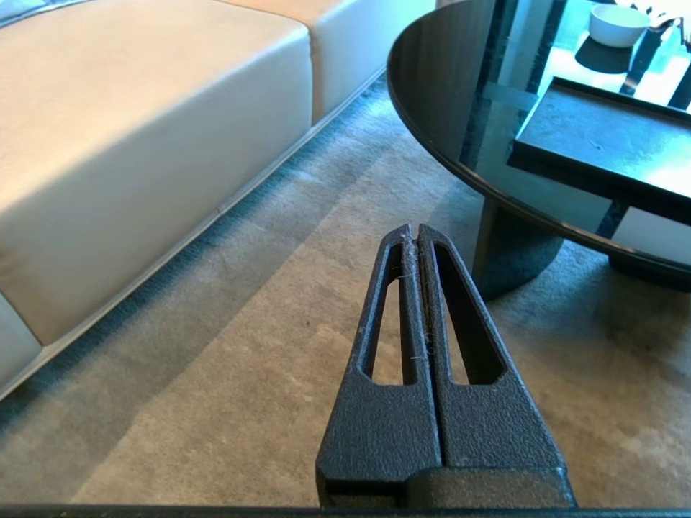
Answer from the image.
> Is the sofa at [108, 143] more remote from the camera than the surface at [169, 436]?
No
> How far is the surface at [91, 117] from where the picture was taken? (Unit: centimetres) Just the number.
73.8
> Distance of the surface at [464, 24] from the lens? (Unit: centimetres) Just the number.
100.6
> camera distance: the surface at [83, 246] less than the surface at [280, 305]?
Yes
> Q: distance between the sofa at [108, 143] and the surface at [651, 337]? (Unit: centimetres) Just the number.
108.1
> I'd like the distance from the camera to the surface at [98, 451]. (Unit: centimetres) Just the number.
82.3
